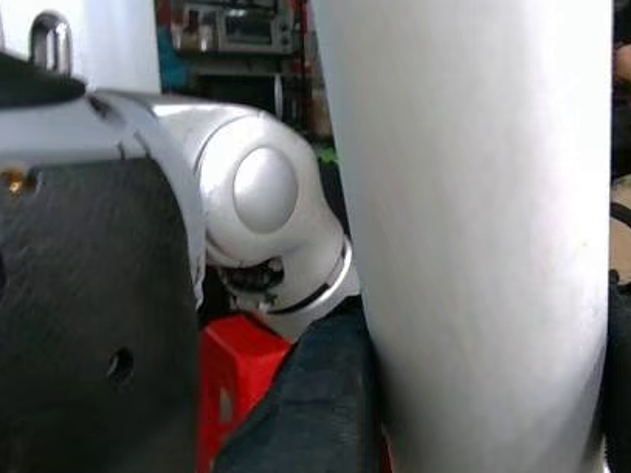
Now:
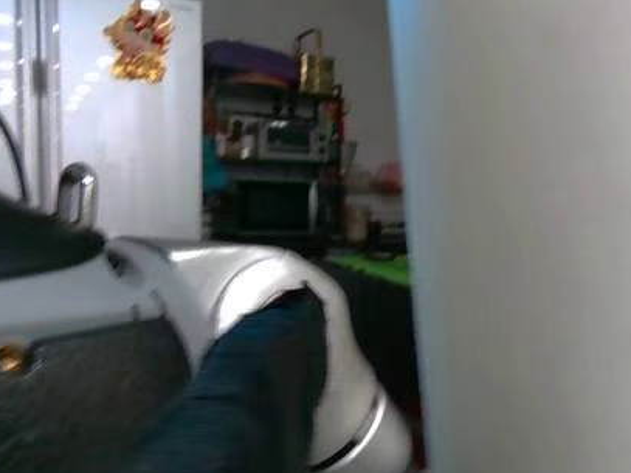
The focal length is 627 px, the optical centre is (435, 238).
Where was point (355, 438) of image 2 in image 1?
[328, 281]
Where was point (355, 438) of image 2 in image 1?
[328, 281]
